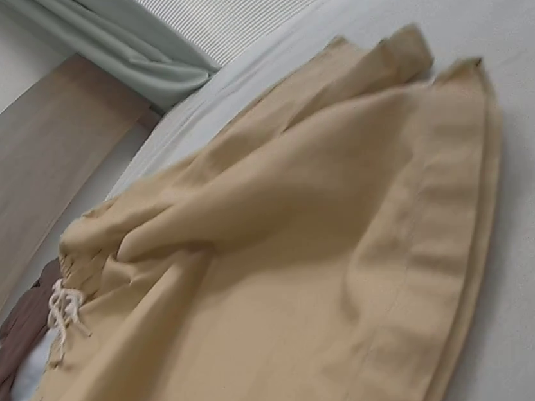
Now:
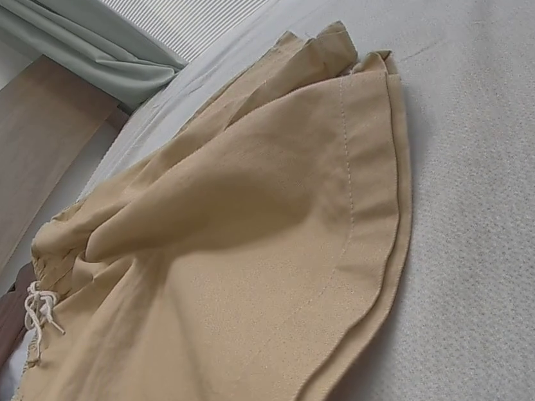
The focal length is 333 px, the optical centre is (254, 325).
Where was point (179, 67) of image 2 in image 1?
[213, 70]
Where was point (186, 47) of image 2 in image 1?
[220, 51]
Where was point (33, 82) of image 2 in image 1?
[66, 79]
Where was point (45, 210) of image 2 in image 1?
[73, 207]
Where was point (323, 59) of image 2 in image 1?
[397, 61]
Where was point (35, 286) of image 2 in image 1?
[60, 284]
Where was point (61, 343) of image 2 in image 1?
[86, 345]
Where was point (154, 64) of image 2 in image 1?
[187, 67]
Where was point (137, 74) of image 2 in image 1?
[170, 75]
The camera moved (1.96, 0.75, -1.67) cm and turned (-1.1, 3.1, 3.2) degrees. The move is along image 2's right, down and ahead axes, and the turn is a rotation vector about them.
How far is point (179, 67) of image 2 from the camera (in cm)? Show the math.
Match in image 1: (213, 70)
Lens distortion: too large to triangulate
Depth ≈ 103.5 cm
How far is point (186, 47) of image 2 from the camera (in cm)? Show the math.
Match in image 1: (220, 51)
Lens distortion: too large to triangulate
Depth ≈ 103.3 cm
